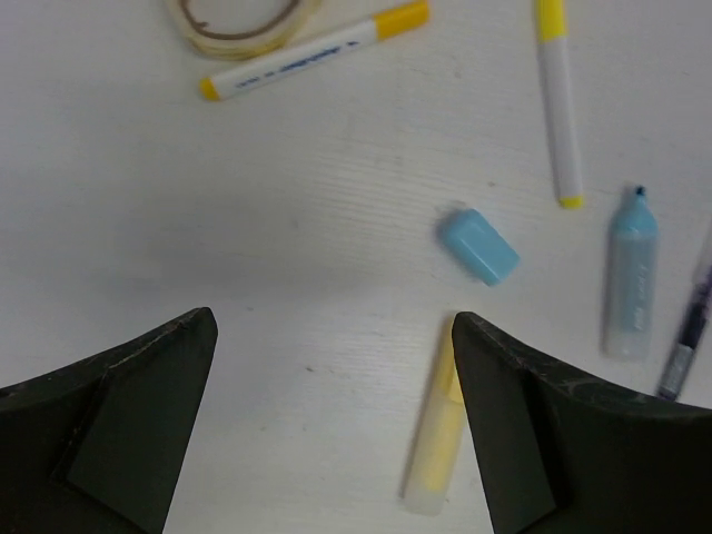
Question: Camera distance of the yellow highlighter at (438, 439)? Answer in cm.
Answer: It's about 25.0 cm away.

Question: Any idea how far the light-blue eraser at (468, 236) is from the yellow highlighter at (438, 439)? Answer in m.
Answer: Roughly 0.117 m in a straight line.

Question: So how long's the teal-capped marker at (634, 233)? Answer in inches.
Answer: It's about 4.1 in long.

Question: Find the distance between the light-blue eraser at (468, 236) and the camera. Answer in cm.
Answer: I'd say 23.1 cm.

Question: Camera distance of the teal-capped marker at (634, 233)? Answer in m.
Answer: I'd say 0.248 m.

